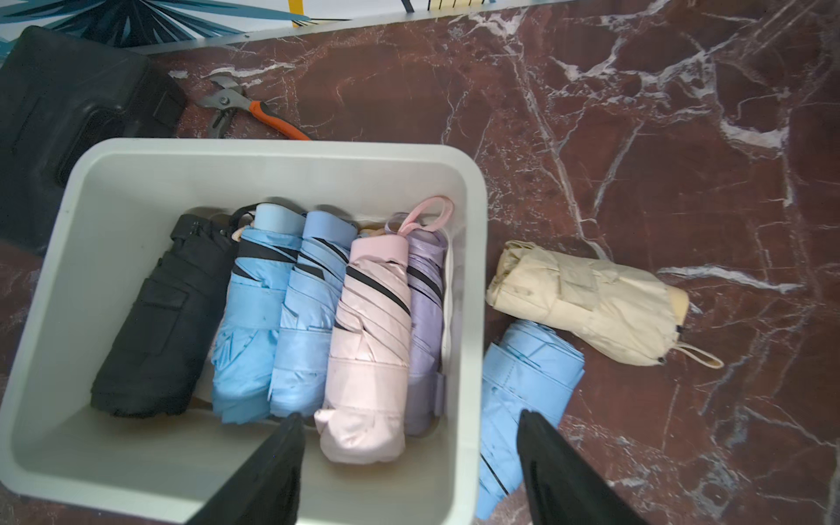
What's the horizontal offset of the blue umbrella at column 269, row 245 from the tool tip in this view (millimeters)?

121 millimetres left

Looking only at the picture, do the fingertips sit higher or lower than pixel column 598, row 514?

higher

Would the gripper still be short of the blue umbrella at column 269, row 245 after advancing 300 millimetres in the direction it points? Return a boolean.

false

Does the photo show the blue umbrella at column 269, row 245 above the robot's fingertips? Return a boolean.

true

